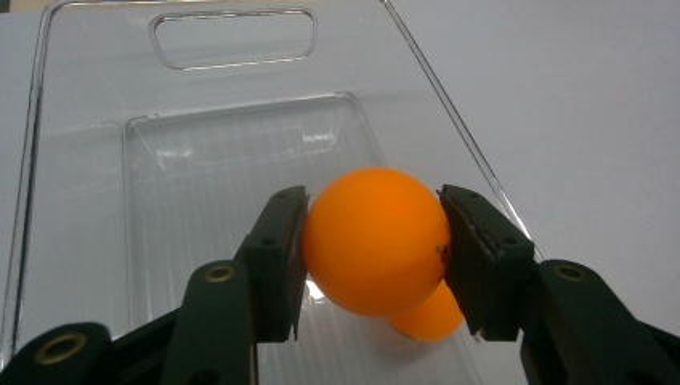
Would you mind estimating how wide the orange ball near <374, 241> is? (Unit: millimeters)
36

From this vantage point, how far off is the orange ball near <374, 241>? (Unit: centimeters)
7.9

